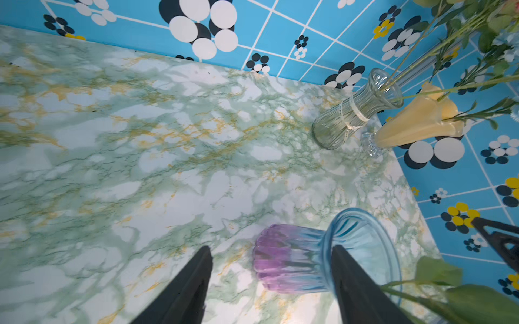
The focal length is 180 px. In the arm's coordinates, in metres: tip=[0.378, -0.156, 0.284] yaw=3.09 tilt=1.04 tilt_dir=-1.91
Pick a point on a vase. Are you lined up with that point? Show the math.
Vase: at (338, 123)
Where the gripper would land if lowered straight down: (200, 257)
Gap right in the picture: about 0.278 m
Gap up in the picture: about 0.283 m
Picture right, in the arm's axes = (cos(yaw), sin(yaw)) = (cos(3.09), sin(3.09)) = (-0.999, 0.052)
Picture up, in the arm's axes = (-sin(yaw), cos(yaw)) = (-0.052, -0.999)
Move = gap right * picture right + gap up * picture up = 0.278 * (-0.999, 0.052) + 0.283 * (-0.052, -0.999) = (-0.292, -0.268) m
Target = tip + move = (0.378, -0.156) + (-0.292, -0.268) = (0.086, -0.424) m
Distance to move = sqrt((-0.292)^2 + (-0.268)^2) = 0.396 m
Lined up (within 0.02 m)? 0.396 >= 0.02, so no
